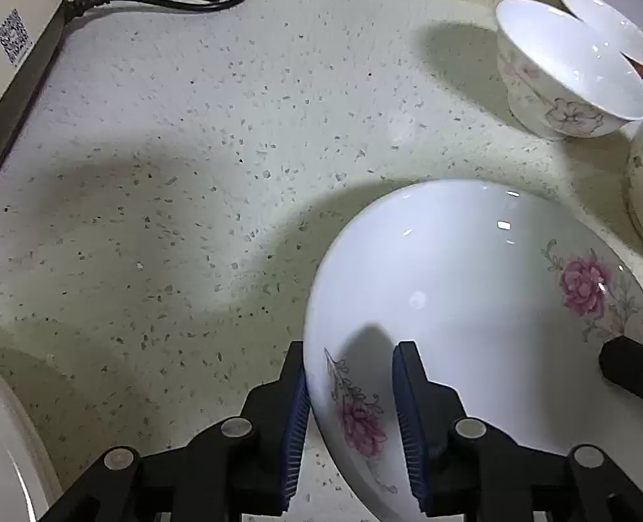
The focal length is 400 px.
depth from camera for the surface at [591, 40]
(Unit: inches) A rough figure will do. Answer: 8 in
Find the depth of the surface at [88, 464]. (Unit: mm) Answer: 139 mm
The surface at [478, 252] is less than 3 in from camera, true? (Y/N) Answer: N
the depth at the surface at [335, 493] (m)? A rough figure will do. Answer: 0.15 m
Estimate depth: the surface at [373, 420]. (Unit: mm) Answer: 127 mm
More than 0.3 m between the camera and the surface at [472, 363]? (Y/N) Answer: N
